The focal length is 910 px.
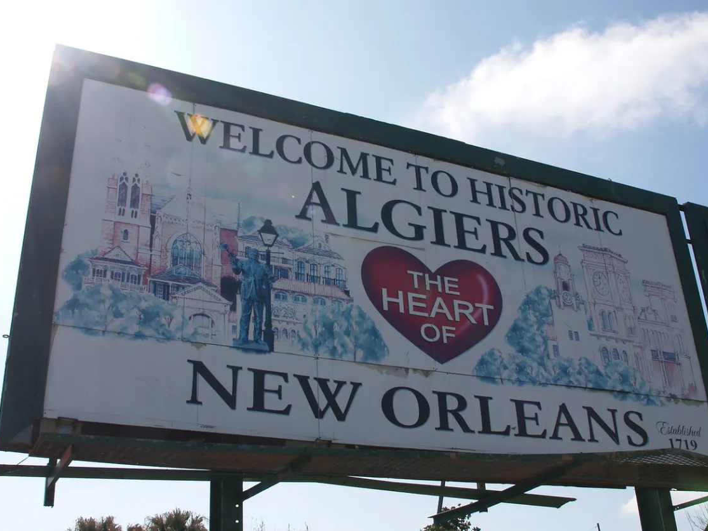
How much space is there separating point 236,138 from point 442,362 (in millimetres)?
3519

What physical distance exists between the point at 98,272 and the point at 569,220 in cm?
677

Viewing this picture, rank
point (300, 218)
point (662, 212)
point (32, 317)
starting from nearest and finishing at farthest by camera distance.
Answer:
point (32, 317) < point (300, 218) < point (662, 212)

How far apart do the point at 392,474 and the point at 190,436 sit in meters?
2.18

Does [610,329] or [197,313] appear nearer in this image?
[197,313]

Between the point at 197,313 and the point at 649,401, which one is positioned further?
the point at 649,401

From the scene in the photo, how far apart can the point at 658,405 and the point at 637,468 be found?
1.95 metres

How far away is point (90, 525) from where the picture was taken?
21632 millimetres

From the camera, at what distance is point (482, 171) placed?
40.8ft

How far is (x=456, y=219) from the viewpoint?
11744mm

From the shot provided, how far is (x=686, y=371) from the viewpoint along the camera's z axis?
484 inches

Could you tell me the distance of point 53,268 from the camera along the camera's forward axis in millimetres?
8711

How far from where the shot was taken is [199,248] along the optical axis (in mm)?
9510

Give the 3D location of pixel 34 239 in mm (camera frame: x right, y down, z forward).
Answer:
(-3075, -248, 8792)

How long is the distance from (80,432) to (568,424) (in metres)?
5.68

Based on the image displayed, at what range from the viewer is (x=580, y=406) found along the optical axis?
11072 mm

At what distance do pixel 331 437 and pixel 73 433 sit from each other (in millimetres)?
2566

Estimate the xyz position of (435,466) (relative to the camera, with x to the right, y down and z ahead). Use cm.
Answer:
(85, 210, 950)

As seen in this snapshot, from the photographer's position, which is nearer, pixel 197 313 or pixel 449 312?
pixel 197 313

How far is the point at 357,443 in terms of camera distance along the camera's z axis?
30.9 feet

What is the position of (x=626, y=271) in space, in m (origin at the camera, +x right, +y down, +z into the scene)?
(3.81, 0.08, 12.69)

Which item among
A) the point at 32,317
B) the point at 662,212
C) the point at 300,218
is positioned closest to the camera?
the point at 32,317

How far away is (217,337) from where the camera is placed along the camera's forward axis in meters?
9.15
